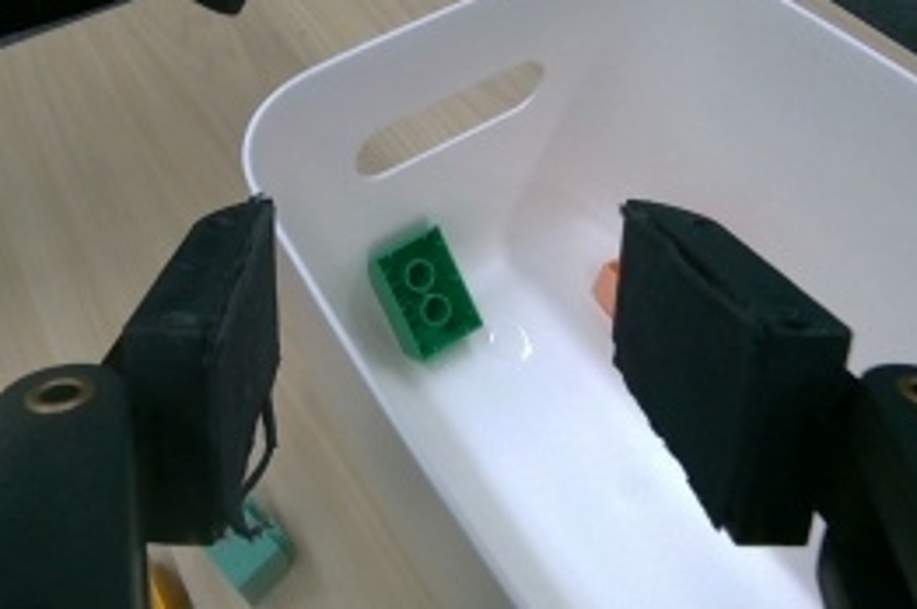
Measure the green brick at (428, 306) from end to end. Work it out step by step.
Actual span: about 5.0 cm
Opposite edges: (397, 238), (447, 346)
Span in the image = sqrt((447 - 397)^2 + (346 - 238)^2) = 119 px
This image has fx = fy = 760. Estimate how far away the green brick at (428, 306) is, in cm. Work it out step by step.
Depth = focal length * actual span / span in the image = 760 * 5.0 / 119 = 31.9 cm
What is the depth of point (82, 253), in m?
0.37
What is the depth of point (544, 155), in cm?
32.6
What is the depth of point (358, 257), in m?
0.30
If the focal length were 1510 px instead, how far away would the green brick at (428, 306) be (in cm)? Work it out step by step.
Depth = focal length * actual span / span in the image = 1510 * 5.0 / 119 = 63.4 cm
